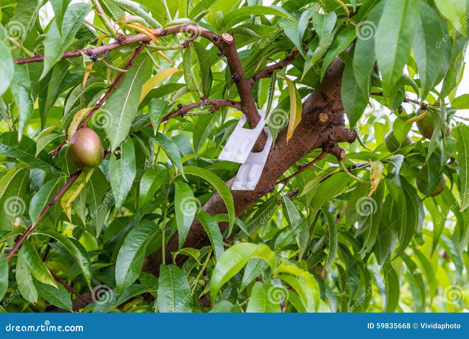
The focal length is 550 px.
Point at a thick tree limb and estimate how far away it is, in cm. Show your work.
Position in the image: (275, 159)
Opposite edges: (156, 274), (343, 67)
Span in the image = √((343 - 156)² + (274 - 67)²) = 279 px
Physical span ≈ 39.8 cm
Distance = focal length · physical span / span in the image = 550 · 39.8 / 279 = 78.5 cm
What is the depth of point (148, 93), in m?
0.724
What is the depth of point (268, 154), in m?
0.785
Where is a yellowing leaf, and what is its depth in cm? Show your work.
Position in the image: (293, 107)
Opposite edges: (287, 143), (288, 78)
Span in the image = √((288 - 287)² + (143 - 78)²) = 65 px
Physical span ≈ 8.5 cm
Distance = focal length · physical span / span in the image = 550 · 8.5 / 65 = 71.9 cm
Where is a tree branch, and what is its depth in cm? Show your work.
Position in the image: (43, 213)
Opposite edges: (6, 259), (81, 170)
Span in the image = √((81 - 6)² + (259 - 170)²) = 116 px
Physical span ≈ 14.4 cm
Distance = focal length · physical span / span in the image = 550 · 14.4 / 116 = 68.3 cm
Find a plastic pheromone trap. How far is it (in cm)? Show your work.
Position in the image: (253, 167)
Opposite edges: (239, 190), (271, 134)
Span in the image = √((271 - 239)² + (190 - 134)²) = 64 px
Physical span ≈ 8.8 cm
Distance = focal length · physical span / span in the image = 550 · 8.8 / 64 = 75.6 cm
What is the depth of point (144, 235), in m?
0.732
